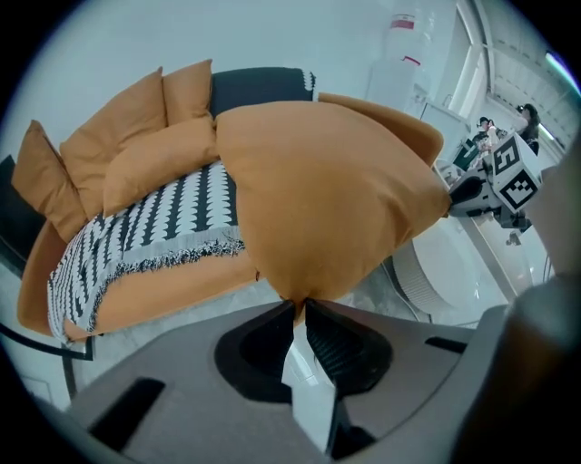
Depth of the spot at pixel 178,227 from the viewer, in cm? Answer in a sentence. In camera coordinates, the spot at pixel 178,227 has a depth of 21.0 cm.
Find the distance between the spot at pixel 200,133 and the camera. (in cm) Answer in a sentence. In camera coordinates, the spot at pixel 200,133 has a depth of 24.9 cm.
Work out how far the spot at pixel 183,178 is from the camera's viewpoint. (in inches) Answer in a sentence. Measured from the camera, the spot at pixel 183,178 is 11.1 in away.
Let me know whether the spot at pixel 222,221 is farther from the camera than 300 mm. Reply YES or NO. NO
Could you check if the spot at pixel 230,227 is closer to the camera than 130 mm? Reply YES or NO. NO
